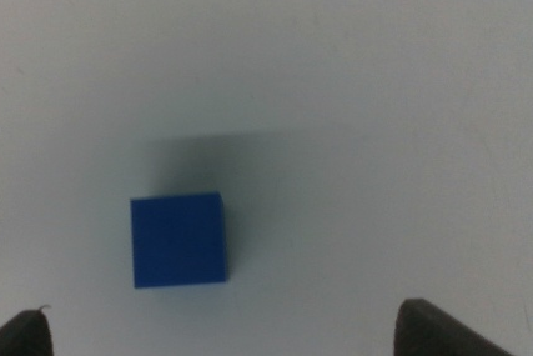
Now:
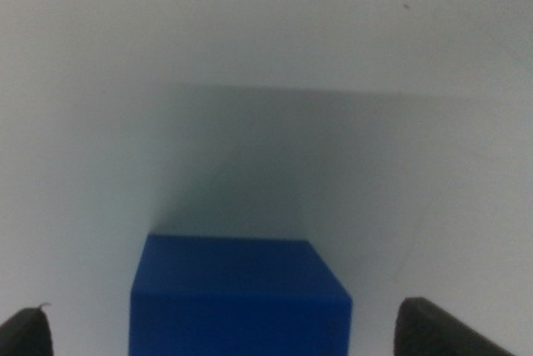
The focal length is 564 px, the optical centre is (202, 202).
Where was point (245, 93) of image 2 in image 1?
[195, 148]
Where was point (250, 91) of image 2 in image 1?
[197, 147]
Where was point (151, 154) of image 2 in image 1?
[154, 181]
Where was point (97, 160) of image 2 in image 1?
[129, 187]
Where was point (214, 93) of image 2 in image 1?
[180, 150]
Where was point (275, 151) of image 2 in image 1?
[213, 172]
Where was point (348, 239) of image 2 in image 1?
[257, 211]
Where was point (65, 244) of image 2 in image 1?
[116, 231]
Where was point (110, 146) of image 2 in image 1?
[134, 180]
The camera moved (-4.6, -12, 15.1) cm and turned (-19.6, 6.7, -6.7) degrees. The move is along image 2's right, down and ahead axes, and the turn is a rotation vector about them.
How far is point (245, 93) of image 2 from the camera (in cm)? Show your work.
Same point in image 1: (195, 148)
Lens distortion: small
Corrected for the turn = (195, 148) rotated by (19.6, -6.7, 6.7) degrees = (143, -68)
Shift in y = -68 − 93 = -161 px
Pixels from centre = -68 − 202 = -270 px
Depth = (focal length × move down − pixels from centre × move ahead) ÷ shift = (564 × (-12) − (-270) × 15.1) ÷ (-161) = (-6768 − (-4077)) ÷ (-161) = -2691 ÷ (-161) = 16.7 cm
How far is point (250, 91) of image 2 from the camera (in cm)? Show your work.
Same point in image 1: (197, 147)
Lens distortion: small
Corrected for the turn = (197, 147) rotated by (19.6, -6.7, 6.7) degrees = (146, -68)
Shift in y = -68 − 91 = -159 px
Pixels from centre = -68 − 202 = -270 px
Depth = (focal length × move down − pixels from centre × move ahead) ÷ shift = (564 × (-12) − (-270) × 15.1) ÷ (-159) = (-6768 − (-4077)) ÷ (-159) = -2691 ÷ (-159) = 16.9 cm
